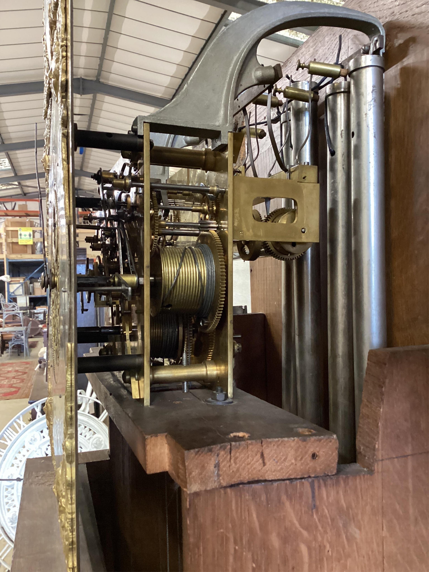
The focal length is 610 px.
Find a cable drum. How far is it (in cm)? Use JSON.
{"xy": [208, 281], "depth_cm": 52.6}
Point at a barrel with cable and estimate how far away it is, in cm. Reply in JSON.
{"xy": [186, 279], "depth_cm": 52.1}
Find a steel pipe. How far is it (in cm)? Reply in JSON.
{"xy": [340, 273], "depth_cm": 60.0}
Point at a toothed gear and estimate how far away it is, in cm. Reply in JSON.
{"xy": [220, 279], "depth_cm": 52.2}
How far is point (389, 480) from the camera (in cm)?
46.7
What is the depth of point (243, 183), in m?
0.535
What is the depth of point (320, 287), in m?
0.670
